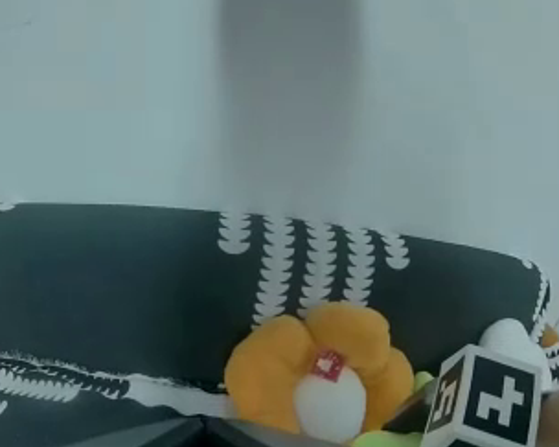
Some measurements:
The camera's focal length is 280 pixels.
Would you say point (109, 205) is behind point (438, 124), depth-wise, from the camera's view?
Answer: no
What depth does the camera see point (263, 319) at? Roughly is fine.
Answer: 40 centimetres
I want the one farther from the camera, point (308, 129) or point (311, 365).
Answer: point (308, 129)
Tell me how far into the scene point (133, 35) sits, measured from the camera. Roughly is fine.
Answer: 32 centimetres
